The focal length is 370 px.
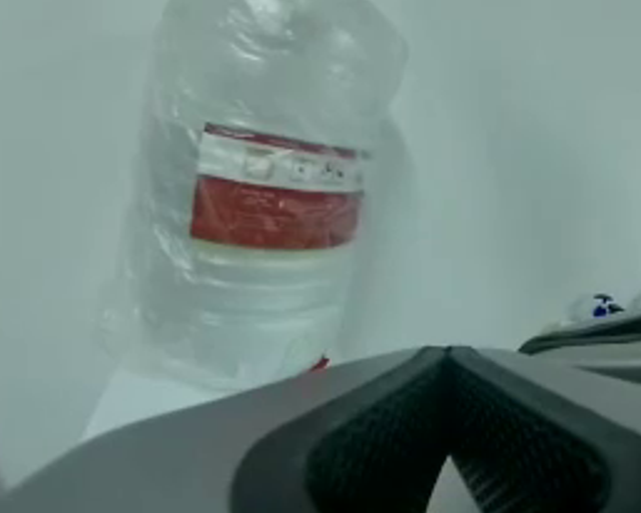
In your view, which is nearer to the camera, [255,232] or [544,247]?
[255,232]

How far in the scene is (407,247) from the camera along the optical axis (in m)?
0.624

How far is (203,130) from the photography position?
1.040 ft

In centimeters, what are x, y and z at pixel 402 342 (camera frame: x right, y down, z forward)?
(14.3, 15.9, 68.2)

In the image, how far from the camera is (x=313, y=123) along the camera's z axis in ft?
1.097

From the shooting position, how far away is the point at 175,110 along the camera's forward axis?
31.8cm

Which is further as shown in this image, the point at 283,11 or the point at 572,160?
the point at 572,160

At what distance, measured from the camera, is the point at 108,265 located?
0.568 metres

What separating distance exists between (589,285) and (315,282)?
0.688 meters

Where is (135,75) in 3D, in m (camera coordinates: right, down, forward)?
(-0.270, -0.235, 0.493)

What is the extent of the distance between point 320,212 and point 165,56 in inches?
8.00

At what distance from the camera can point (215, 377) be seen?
1.347 feet

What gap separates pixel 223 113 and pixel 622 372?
324mm

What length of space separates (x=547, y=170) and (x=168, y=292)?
64.9cm

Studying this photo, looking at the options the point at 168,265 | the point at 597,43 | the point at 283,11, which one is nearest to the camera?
the point at 283,11

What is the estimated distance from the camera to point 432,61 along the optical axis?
527mm

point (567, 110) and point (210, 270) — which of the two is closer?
point (210, 270)

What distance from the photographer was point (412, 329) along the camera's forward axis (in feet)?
2.224

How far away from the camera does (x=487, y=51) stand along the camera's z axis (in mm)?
527

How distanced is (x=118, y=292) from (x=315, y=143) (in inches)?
16.13

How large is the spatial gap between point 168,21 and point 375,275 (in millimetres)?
466

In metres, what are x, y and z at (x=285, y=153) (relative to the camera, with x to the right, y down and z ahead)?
(-0.033, -0.089, 0.331)

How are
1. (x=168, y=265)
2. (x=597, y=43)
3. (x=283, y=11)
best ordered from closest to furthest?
(x=283, y=11) < (x=168, y=265) < (x=597, y=43)
